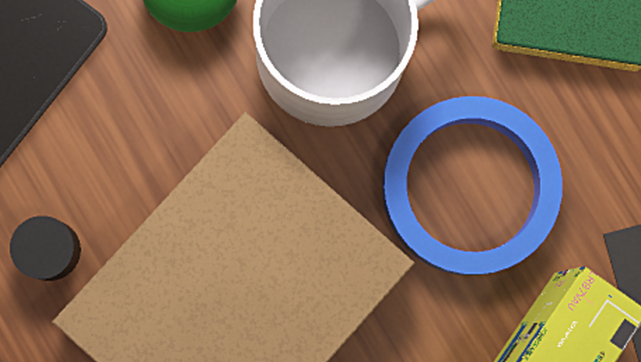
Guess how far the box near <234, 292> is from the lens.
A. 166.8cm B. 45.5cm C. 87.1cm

C

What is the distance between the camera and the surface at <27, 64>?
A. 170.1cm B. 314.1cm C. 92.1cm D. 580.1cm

C

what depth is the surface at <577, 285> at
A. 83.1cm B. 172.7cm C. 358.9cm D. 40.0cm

A

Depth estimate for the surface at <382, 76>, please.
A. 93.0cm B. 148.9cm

A

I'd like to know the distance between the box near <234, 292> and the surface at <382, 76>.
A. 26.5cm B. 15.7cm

B

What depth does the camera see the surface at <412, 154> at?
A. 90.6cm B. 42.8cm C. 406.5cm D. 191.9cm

A

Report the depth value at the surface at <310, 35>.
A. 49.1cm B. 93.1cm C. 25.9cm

B

